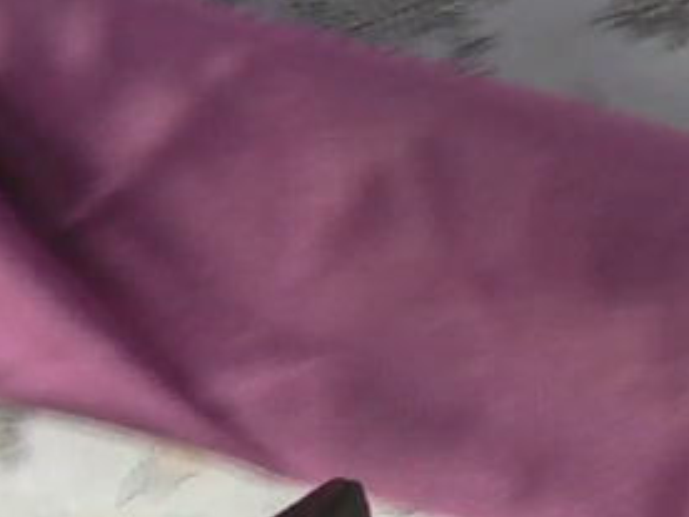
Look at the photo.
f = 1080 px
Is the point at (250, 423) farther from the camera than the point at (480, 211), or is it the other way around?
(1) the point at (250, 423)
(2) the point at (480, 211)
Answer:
(1) the point at (250, 423)
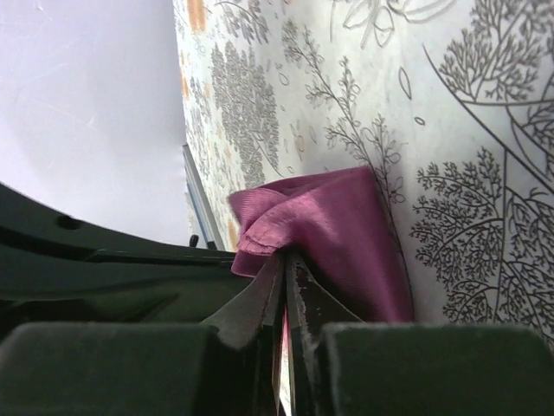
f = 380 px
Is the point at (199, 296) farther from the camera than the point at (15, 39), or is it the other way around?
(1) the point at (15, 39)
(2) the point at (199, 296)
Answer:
(1) the point at (15, 39)
